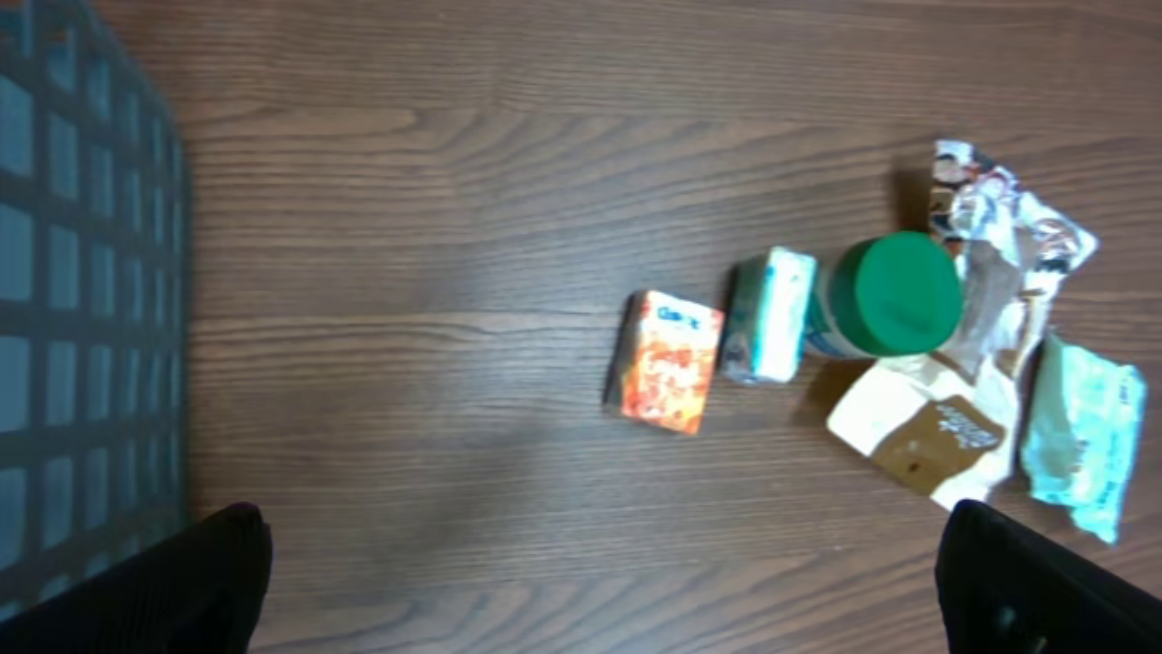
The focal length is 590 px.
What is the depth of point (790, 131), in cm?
39.6
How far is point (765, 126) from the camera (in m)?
0.393
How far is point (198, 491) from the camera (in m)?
0.315
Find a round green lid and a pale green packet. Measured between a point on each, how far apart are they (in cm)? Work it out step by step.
Round green lid: at (897, 282), depth ≈ 30.6 cm
Pale green packet: at (1079, 445), depth ≈ 38.0 cm
Difference across the image ≈ 18.8 cm
Depth difference = 38.0 - 30.6 = 7.4 cm
Distance = √(difference across the image² + depth difference²) = √(18.8² + 7.4²) = 20.2 cm
